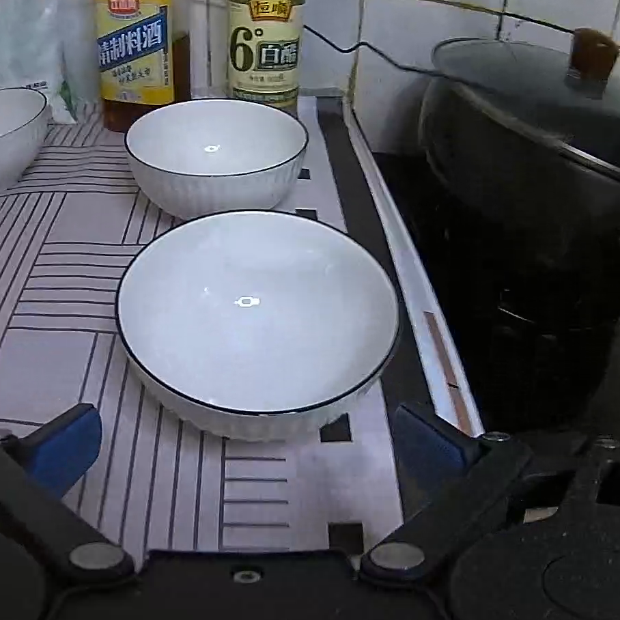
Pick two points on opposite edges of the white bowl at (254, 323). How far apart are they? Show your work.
Real size: about 11.4 cm
Opposite edges: (117, 325), (397, 325)
Size in the image = 397 - 117 = 280 px
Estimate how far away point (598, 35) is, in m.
0.268
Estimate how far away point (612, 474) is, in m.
0.070
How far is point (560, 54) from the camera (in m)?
0.354
